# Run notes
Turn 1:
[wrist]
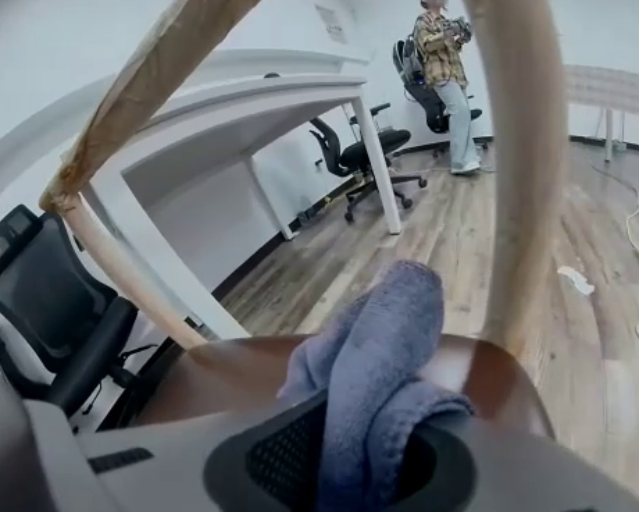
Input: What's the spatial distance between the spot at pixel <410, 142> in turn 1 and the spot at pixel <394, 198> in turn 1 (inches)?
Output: 101.4 inches
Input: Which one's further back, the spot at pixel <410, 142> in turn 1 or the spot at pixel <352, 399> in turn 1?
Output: the spot at pixel <410, 142> in turn 1
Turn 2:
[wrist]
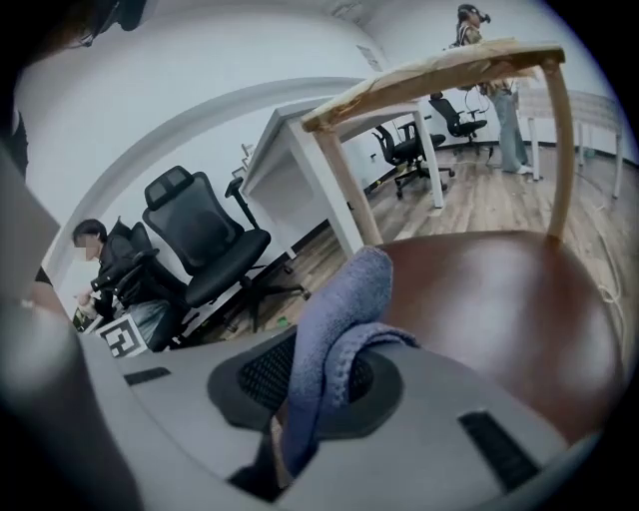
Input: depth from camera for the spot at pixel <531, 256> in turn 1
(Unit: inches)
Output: 2.3 inches
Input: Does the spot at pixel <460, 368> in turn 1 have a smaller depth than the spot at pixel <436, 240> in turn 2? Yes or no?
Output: yes
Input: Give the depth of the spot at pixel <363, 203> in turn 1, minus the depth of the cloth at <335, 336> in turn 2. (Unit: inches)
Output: 63.9 inches
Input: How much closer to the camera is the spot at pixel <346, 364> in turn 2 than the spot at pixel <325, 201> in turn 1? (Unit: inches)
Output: 78.2 inches
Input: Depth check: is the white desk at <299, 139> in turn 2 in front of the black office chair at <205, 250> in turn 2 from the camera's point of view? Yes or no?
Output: yes
